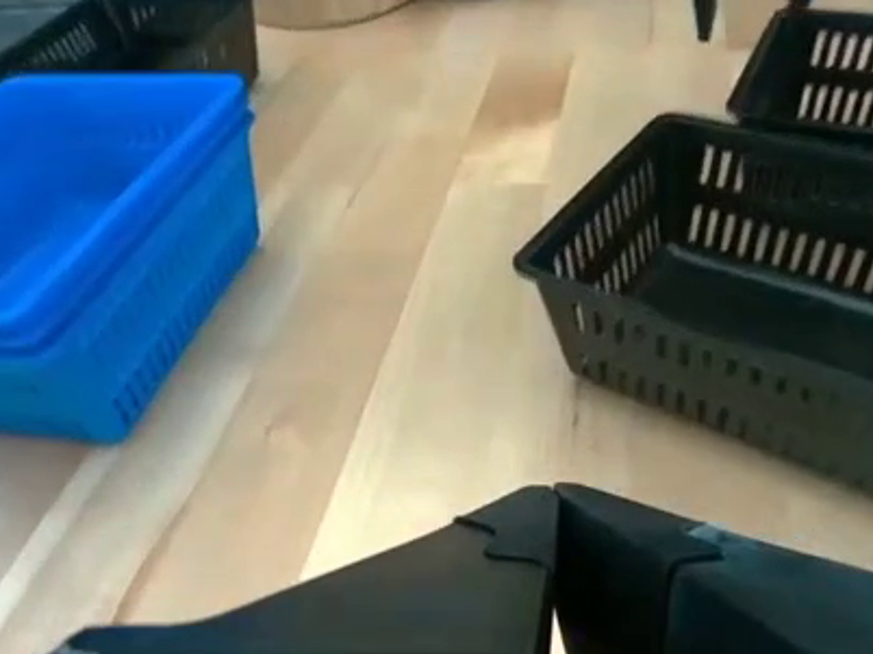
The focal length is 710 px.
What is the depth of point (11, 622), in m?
0.210
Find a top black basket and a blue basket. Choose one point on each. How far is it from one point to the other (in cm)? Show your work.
Top black basket: at (114, 33), depth ≈ 47.3 cm
Blue basket: at (64, 381), depth ≈ 21.9 cm
Gap across the image ≈ 27.1 cm
Depth gap = 47.3 - 21.9 = 25.4 cm
Distance = √(gap across the image² + depth gap²) = √(27.1² + 25.4²) = 37.1 cm
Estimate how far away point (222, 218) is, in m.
0.296
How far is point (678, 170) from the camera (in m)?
0.294
